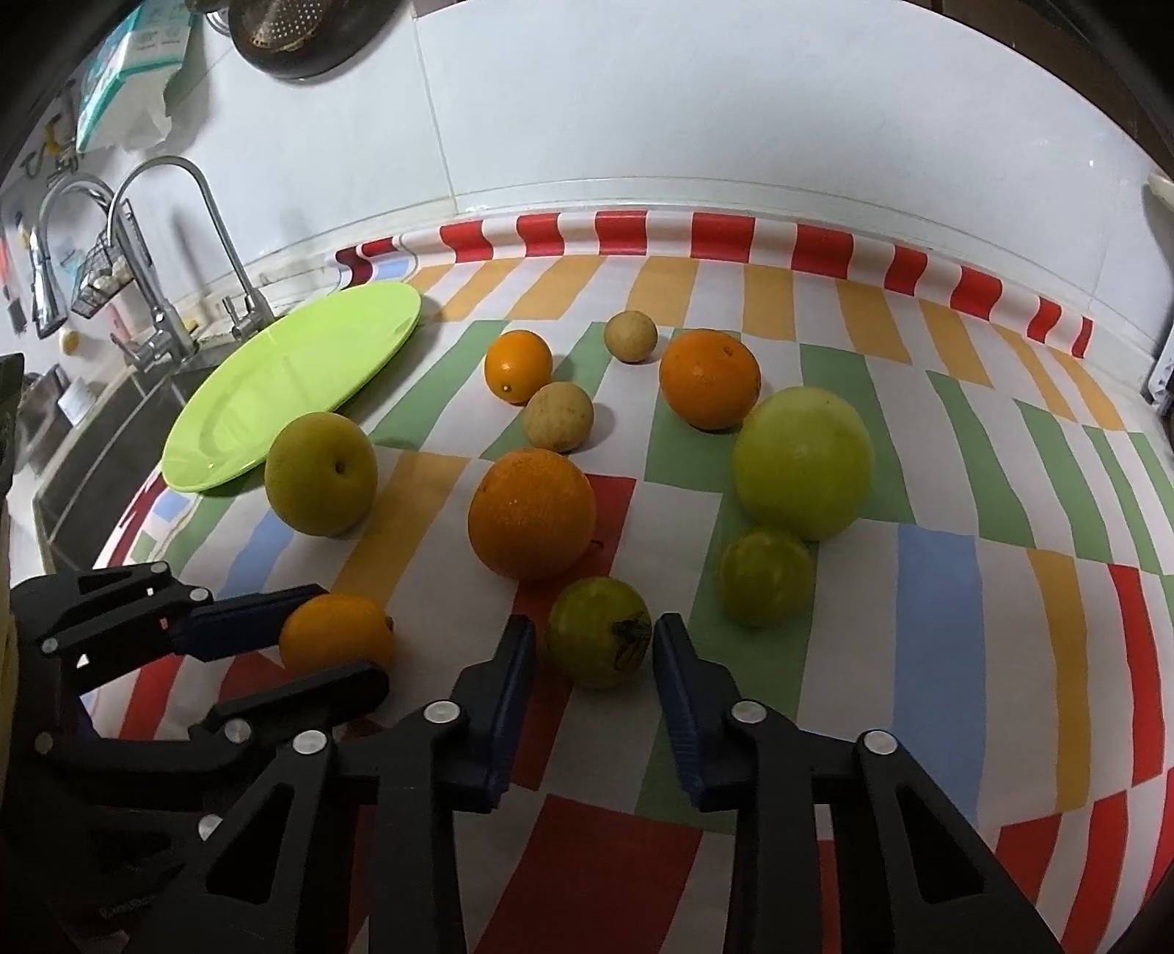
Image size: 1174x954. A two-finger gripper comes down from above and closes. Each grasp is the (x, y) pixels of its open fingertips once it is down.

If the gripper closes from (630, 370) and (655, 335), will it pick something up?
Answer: Yes

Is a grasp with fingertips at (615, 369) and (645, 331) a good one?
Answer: Yes

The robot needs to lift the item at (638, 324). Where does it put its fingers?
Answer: [[592, 335], [677, 363]]

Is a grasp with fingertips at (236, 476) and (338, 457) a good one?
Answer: No

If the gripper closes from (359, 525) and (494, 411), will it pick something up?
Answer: No

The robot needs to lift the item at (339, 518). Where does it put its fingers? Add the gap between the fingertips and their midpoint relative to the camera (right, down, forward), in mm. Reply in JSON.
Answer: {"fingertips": [[271, 548], [397, 440]], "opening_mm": 70, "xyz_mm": [-105, -5, 161]}

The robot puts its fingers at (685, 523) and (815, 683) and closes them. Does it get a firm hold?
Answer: Yes

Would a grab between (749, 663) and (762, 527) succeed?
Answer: No

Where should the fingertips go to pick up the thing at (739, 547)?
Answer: [[686, 557], [834, 620]]

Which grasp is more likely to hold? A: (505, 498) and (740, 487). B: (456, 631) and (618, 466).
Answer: B

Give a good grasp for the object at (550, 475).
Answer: [[449, 570], [627, 506]]

